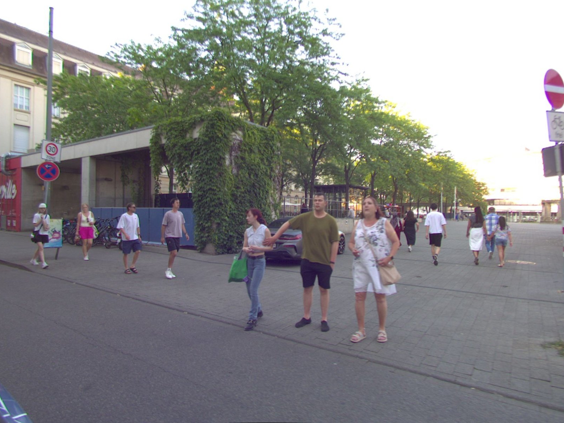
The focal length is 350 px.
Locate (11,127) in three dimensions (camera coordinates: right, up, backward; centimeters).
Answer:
(-3106, 939, -3928)

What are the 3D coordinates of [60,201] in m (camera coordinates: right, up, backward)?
(-16.06, 0.71, -24.94)

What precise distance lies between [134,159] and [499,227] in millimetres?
17370

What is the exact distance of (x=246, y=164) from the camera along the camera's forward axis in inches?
540

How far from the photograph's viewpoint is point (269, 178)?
15064 millimetres

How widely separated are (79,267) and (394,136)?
97.3ft

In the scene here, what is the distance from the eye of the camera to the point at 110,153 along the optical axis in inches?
650

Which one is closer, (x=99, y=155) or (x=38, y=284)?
(x=38, y=284)

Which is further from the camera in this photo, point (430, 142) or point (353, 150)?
point (430, 142)

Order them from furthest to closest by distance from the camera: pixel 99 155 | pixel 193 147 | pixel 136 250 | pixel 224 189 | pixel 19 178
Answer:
pixel 19 178, pixel 99 155, pixel 193 147, pixel 224 189, pixel 136 250

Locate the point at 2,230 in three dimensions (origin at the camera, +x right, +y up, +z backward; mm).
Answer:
(-20401, -1308, -24976)

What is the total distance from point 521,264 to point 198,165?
10.9 metres

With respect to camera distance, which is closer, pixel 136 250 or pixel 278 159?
pixel 136 250

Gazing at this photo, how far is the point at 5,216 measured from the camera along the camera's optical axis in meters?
24.6

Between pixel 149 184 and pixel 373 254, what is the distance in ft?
61.9

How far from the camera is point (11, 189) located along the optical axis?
24033 mm

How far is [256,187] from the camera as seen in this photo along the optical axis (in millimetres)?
14074

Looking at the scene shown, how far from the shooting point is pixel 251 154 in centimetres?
1400

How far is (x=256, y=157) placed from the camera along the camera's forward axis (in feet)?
47.0

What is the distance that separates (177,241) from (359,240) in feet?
18.2

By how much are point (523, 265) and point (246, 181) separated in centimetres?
940

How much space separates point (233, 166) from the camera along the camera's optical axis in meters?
13.2

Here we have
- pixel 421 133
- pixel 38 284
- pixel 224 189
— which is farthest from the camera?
pixel 421 133
